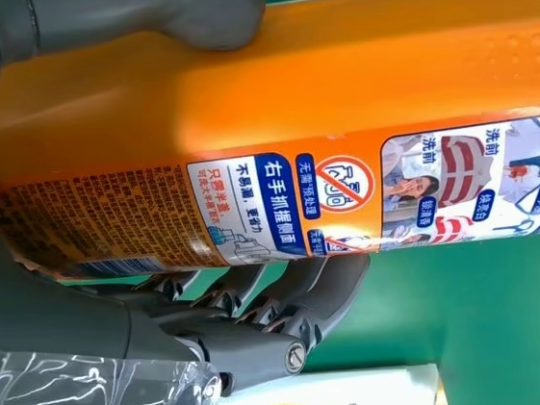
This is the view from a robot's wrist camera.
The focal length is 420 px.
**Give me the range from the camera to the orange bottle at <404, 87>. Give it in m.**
0.102 m.

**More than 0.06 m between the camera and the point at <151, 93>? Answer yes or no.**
Yes.

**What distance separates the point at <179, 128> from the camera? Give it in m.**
0.110 m.

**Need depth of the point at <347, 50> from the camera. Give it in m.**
0.103 m.

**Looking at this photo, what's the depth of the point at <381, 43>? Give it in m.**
0.102 m.

